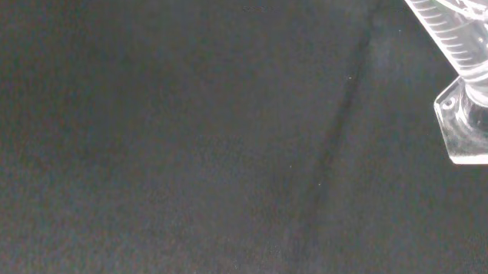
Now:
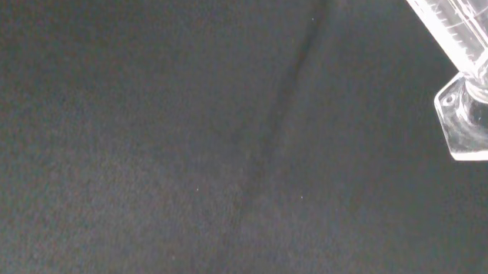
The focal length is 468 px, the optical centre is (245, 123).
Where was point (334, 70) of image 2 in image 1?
[381, 133]
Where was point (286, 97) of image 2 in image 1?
[326, 165]
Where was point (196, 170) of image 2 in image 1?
[225, 254]
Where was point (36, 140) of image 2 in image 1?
[46, 221]
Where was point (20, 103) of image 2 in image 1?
[30, 181]
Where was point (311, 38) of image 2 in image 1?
[350, 99]
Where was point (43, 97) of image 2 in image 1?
[55, 173]
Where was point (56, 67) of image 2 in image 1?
[70, 141]
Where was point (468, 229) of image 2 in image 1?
out of view
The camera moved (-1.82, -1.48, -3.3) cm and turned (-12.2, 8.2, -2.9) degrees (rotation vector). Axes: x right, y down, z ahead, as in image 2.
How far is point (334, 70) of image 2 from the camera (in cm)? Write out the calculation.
Match in image 1: (381, 133)
Lens distortion: small
With the camera's turn undone = (381, 133) rotated by (12.2, -8.2, 2.9) degrees = (314, 39)
Disparity in y = 39 − 70 = -31 px
Pixels from centre = 39 − 123 = -84 px
Depth = (focal length × move down − pixels from centre × move ahead) ÷ disparity = (468 × (-1.48) − (-84) × (-3.3)) ÷ (-31) = (-692.64 − 277.2) ÷ (-31) = -969.84 ÷ (-31) = 31.3 cm
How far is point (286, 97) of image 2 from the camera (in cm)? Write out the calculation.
Match in image 1: (326, 165)
Lens distortion: small
With the camera's turn undone = (326, 165) rotated by (12.2, -8.2, 2.9) degrees = (258, 67)
Disparity in y = 67 − 97 = -30 px
Pixels from centre = 67 − 123 = -56 px
Depth = (focal length × move down − pixels from centre × move ahead) ÷ disparity = (468 × (-1.48) − (-56) × (-3.3)) ÷ (-30) = (-692.64 − 184.8) ÷ (-30) = -877.44 ÷ (-30) = 29.2 cm
